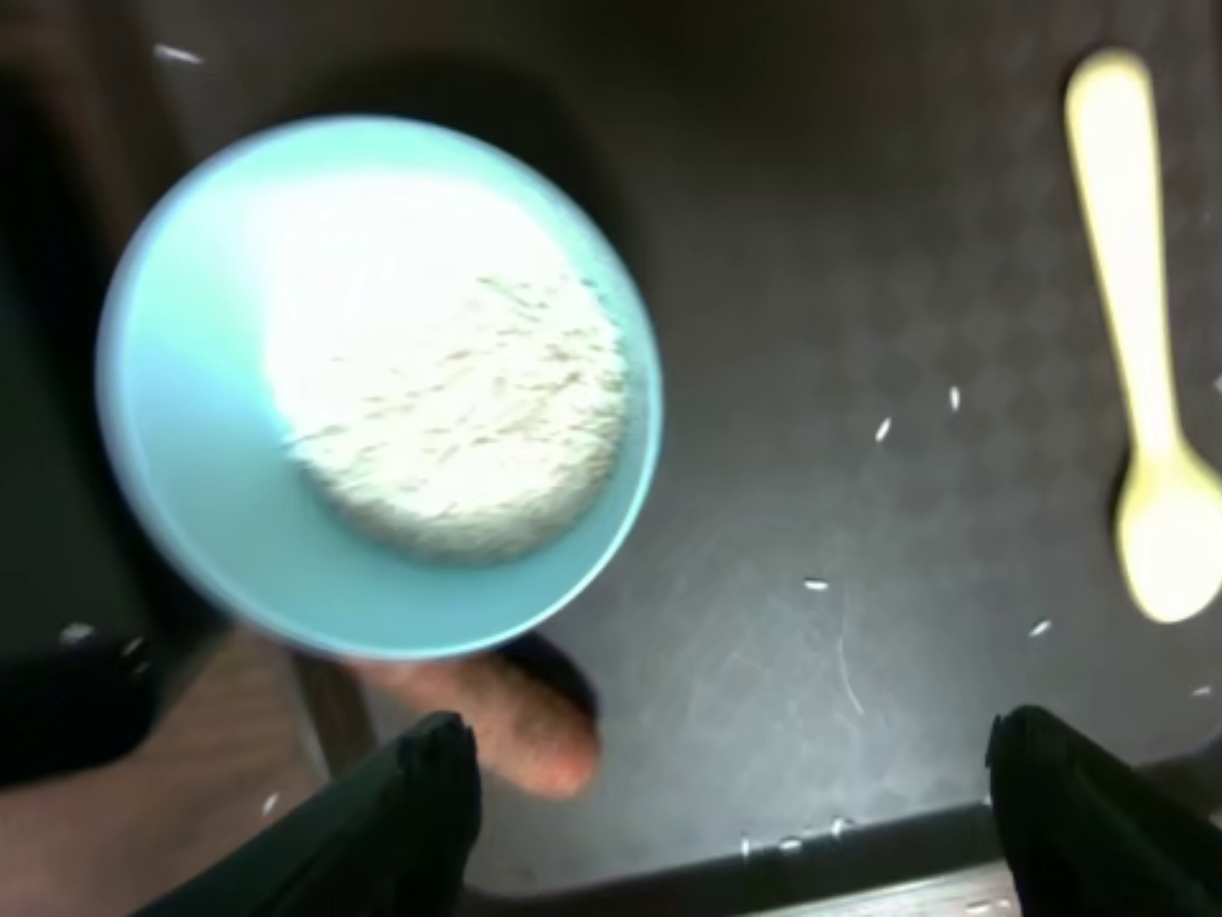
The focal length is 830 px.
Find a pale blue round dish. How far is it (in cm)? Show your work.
Location: (248, 533)
Edges: (380, 118), (380, 658)
Size in pixels = 658 − 118 = 540 px
Real size ≈ 12.3 cm
Depth = focal length × real size ÷ size in pixels = 830 × 12.3 ÷ 540 = 18.9 cm
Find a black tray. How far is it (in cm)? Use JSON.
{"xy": [808, 149], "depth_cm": 21.7}
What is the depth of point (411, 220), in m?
0.206
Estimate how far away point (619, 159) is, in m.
0.216
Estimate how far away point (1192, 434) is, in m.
0.234
